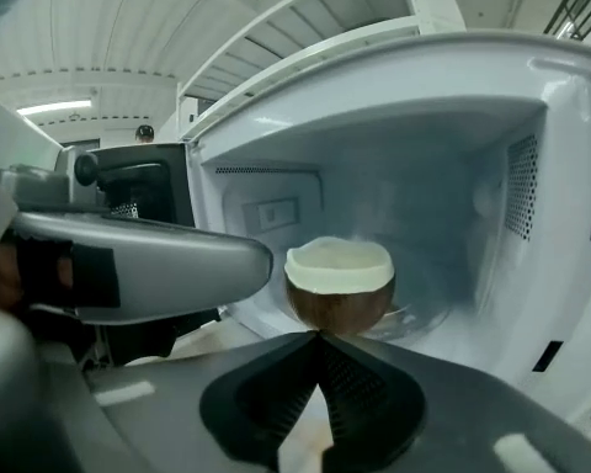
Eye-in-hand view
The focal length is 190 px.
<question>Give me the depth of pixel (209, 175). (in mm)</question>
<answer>211</answer>
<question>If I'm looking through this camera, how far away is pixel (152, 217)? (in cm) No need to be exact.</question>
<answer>19</answer>
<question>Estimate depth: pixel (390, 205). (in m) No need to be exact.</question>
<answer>0.32</answer>
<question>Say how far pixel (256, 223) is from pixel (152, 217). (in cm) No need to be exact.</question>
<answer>16</answer>
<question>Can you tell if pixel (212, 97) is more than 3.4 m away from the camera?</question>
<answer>Nope.</answer>
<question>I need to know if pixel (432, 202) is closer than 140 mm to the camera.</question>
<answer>Nope.</answer>
